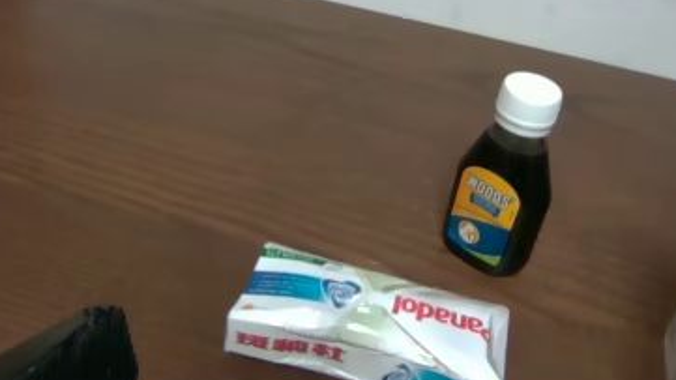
- How far ahead along the tool axis is the small dark bottle from the TCP?
Options: 19.3cm | 2.9cm | 10.3cm | 5.5cm
- 19.3cm
- how far is the white cap in front of gripper along the direction its pointing
Options: 40.6cm | 19.2cm
- 19.2cm
- What's the left-right separation from the fingertips to the small dark bottle?
Options: right: 4.8cm | left: 4.8cm
- right: 4.8cm
- What side-to-side motion aligns the claw with the white cap?
Options: left: 5.6cm | right: 5.6cm
- right: 5.6cm
